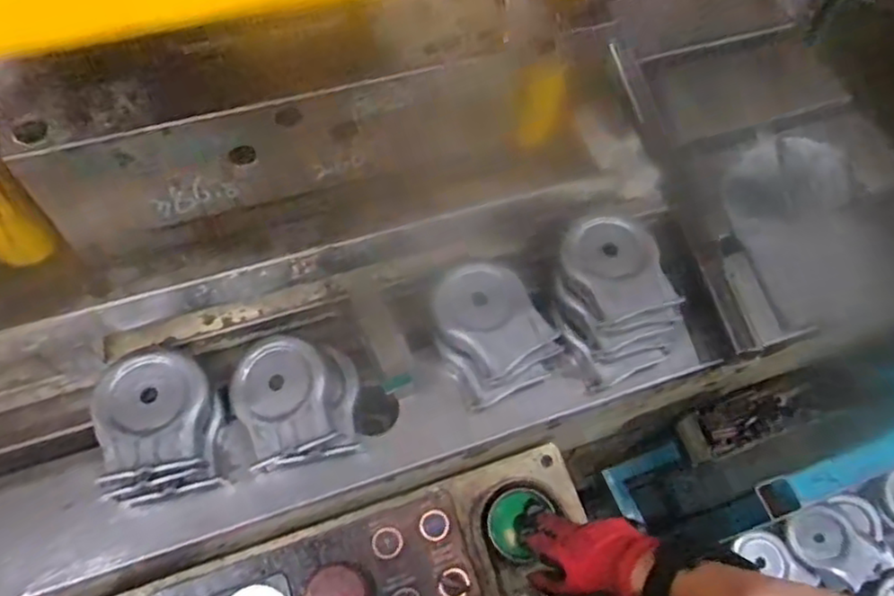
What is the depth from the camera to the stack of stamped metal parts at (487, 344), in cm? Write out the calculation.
Edges: (452, 269), (527, 387)
Real span across the line of sight ~ 14.7 cm
Span in the image = sqrt((527 - 452)**2 + (387 - 269)**2) = 140 px
Focal length ~ 670 px
Distance = focal length * real span / span in the image = 670 * 14.7 / 140 = 70.3 cm
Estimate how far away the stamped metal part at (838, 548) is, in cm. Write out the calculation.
Edges: (794, 512), (868, 581)
Real span across the line of sight ~ 16.0 cm
Span in the image = sqrt((868 - 794)**2 + (581 - 512)**2) = 101 px
Distance = focal length * real span / span in the image = 670 * 16.0 / 101 = 106.1 cm
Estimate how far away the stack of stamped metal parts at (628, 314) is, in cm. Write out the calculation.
Edges: (577, 222), (647, 370)
Real span across the line of sight ~ 17.3 cm
Span in the image = sqrt((647 - 577)**2 + (370 - 222)**2) = 164 px
Distance = focal length * real span / span in the image = 670 * 17.3 / 164 = 70.7 cm
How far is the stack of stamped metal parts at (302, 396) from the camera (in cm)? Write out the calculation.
Edges: (293, 336), (293, 465)
Real span across the line of sight ~ 12.8 cm
Span in the image = 465 - 336 = 129 px
Distance = focal length * real span / span in the image = 670 * 12.8 / 129 = 66.5 cm
